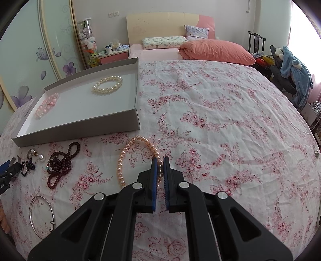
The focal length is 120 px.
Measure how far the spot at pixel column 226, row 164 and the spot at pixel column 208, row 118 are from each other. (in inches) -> Roughly 2.8 inches.
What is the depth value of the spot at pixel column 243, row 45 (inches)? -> Estimated at 69.3 inches.
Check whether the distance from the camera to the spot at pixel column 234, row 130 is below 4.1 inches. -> No
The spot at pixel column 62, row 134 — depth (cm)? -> 13.9 centimeters, roughly.
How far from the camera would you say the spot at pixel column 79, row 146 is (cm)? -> It's about 14.6 centimeters away.
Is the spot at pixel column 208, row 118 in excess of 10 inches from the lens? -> No
